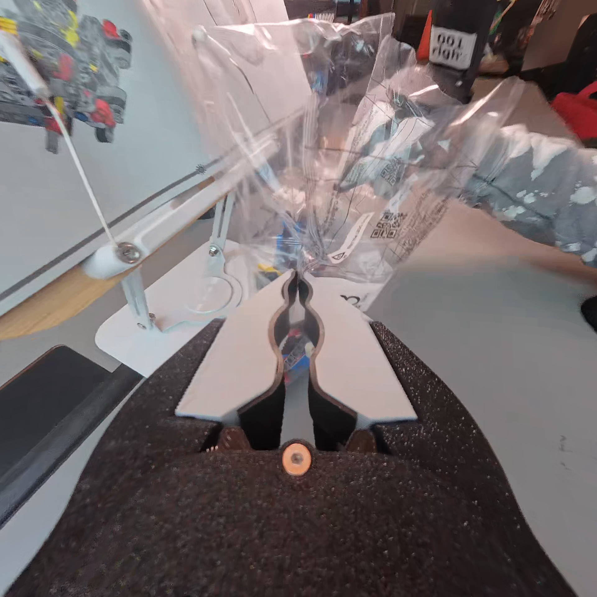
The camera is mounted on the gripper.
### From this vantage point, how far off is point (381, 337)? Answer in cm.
8.9

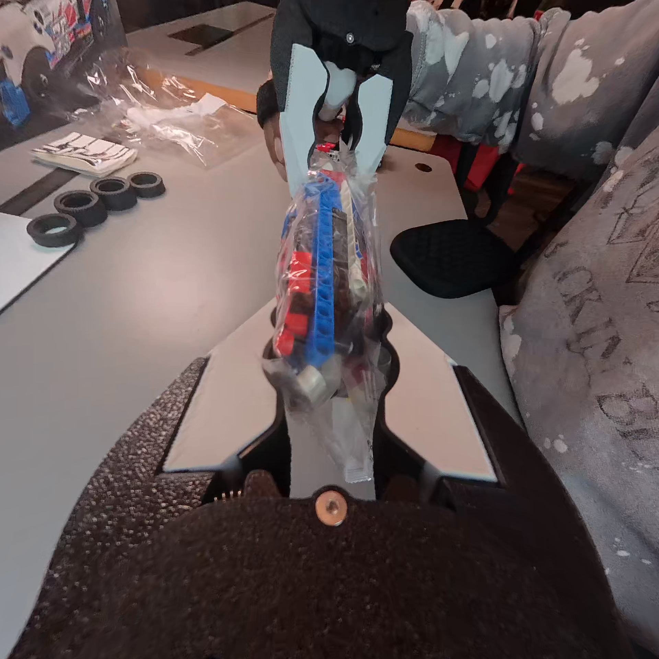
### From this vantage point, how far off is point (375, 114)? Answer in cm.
19.2

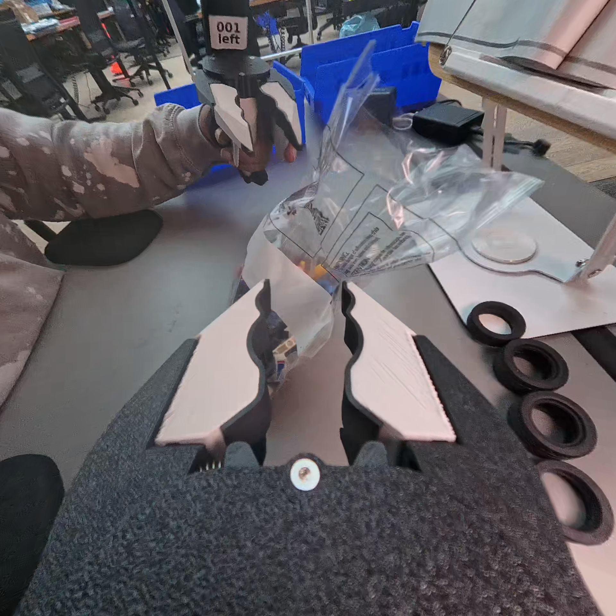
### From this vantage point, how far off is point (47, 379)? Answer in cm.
28.5

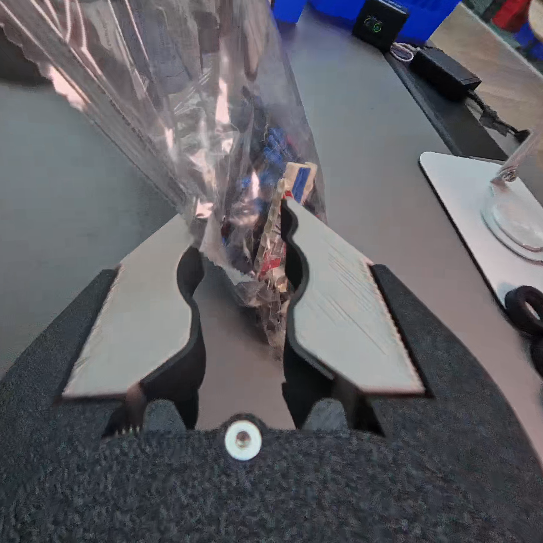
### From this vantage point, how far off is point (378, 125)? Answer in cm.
40.7

